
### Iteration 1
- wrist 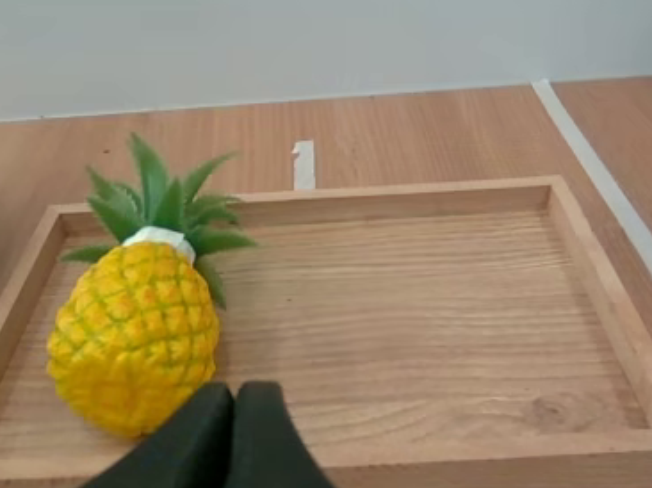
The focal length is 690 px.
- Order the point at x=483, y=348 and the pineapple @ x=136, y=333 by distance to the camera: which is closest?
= pineapple @ x=136, y=333
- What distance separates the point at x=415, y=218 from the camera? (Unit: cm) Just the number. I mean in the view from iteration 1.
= 35
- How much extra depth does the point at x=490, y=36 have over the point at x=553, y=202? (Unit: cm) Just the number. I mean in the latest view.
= 12

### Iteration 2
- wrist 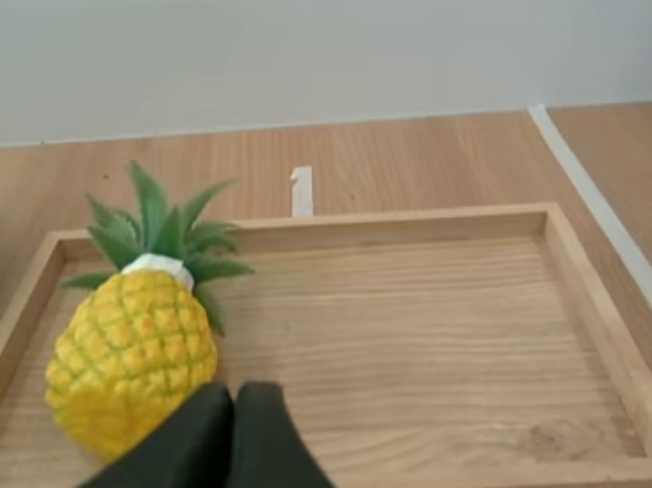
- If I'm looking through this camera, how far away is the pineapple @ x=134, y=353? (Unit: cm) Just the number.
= 22
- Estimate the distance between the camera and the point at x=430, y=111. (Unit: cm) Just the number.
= 48
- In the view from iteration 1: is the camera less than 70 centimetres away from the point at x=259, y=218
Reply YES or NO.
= YES
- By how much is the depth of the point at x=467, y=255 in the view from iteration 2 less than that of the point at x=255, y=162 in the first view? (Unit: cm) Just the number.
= 8
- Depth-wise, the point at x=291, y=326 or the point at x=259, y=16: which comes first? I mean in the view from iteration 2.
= point at x=291, y=326
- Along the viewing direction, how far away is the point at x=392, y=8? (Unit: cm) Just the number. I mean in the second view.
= 44
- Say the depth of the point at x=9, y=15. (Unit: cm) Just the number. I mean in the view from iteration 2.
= 43
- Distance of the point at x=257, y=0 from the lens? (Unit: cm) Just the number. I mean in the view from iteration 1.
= 43
